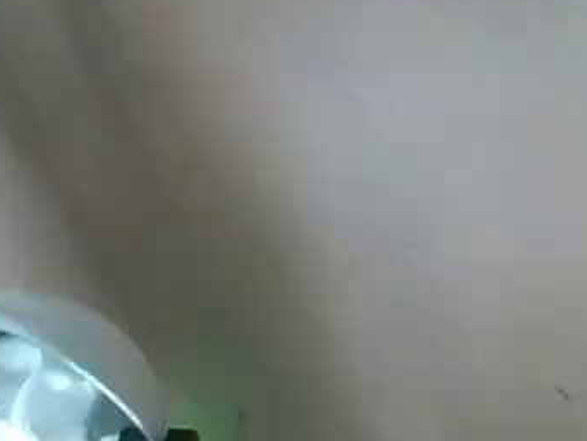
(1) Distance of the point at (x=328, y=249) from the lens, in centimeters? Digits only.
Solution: 32.2
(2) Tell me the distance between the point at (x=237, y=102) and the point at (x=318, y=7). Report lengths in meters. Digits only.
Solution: 0.057
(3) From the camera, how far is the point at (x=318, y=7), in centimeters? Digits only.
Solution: 24.9
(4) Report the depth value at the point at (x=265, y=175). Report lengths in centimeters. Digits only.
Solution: 30.7
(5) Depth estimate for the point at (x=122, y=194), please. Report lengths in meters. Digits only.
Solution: 0.347
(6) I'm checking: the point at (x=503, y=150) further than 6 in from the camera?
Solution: Yes
